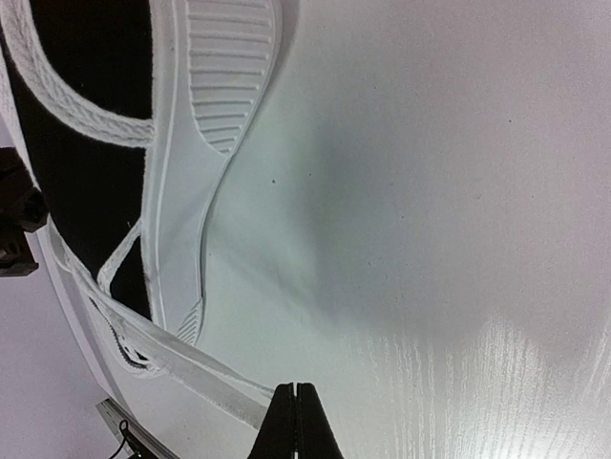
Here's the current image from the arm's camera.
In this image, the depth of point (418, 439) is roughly 115 mm.
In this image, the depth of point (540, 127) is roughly 63 mm.
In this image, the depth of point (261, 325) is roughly 148 mm.
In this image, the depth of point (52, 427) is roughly 469 mm.
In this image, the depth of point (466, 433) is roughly 100 mm.
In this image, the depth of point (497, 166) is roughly 73 mm.
